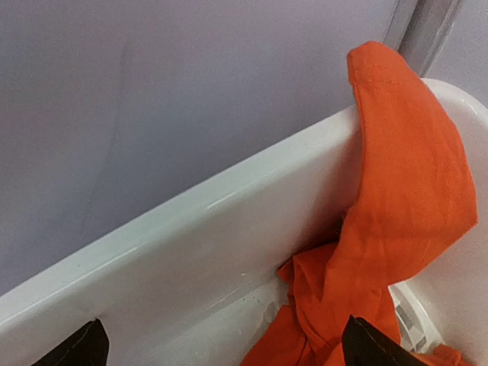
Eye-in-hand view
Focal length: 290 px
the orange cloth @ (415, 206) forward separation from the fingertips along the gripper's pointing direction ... 23 mm
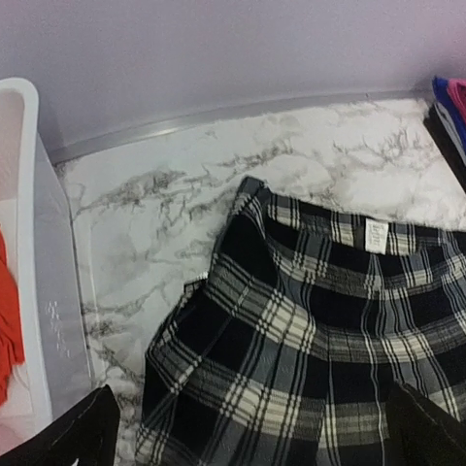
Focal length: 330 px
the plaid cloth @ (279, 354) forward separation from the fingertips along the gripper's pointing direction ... 145 mm
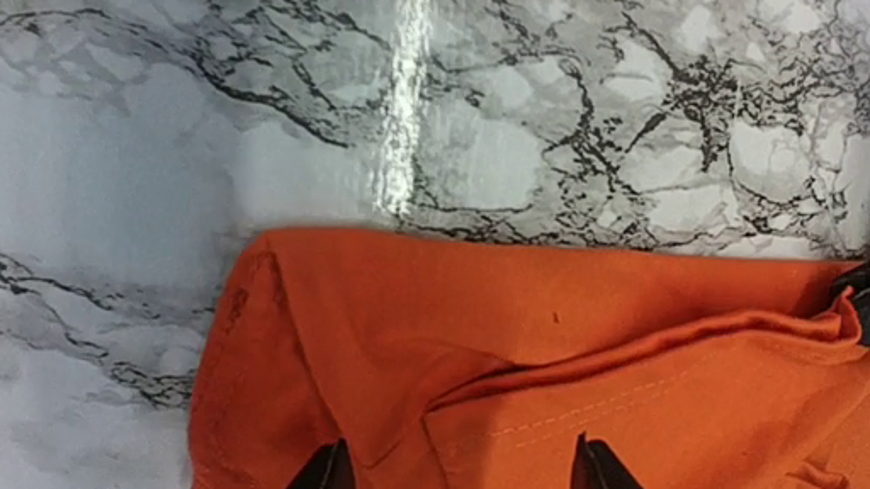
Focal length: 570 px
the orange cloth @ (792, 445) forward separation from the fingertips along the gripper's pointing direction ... 45 mm
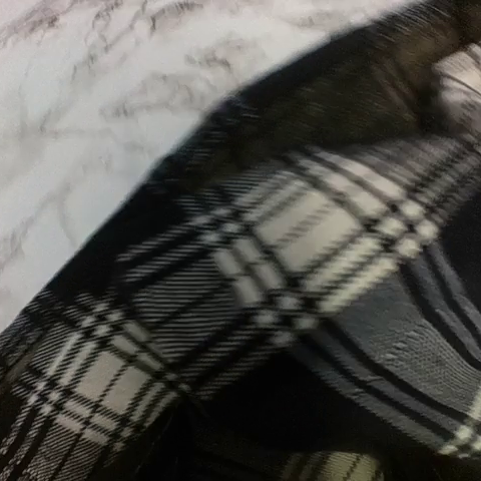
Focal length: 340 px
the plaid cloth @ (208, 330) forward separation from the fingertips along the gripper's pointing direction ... 25 mm
